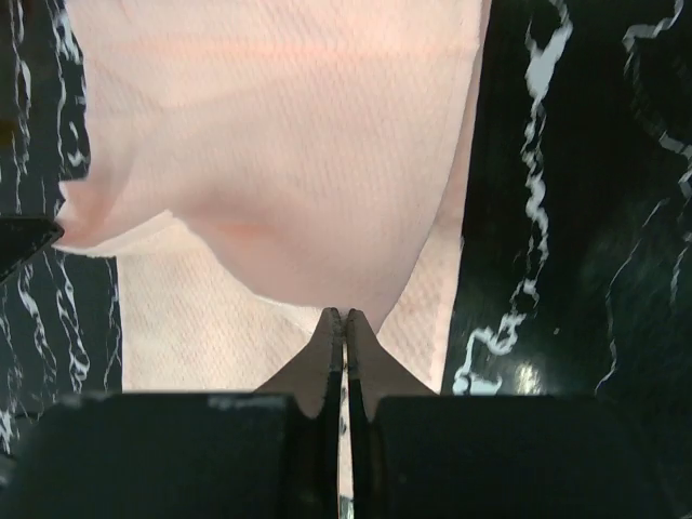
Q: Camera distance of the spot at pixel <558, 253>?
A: approx. 19.2 centimetres
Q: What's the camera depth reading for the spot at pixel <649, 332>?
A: approx. 18.2 centimetres
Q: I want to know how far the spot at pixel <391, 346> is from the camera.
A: approx. 23.5 centimetres
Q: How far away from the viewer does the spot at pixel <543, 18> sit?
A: approx. 17.9 centimetres
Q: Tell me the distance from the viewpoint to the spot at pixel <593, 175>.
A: approx. 18.1 centimetres
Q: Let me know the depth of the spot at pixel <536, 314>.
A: approx. 20.0 centimetres
